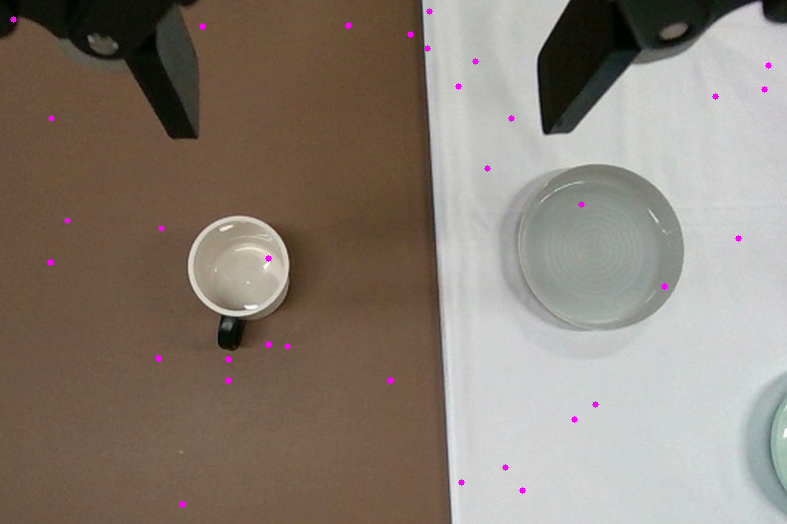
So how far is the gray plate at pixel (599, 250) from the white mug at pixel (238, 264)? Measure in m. The distance from the gray plate at pixel (599, 250) to the white mug at pixel (238, 264) is 0.400 m.
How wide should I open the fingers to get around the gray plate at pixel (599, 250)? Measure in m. The breadth of the gray plate at pixel (599, 250) is about 0.186 m.
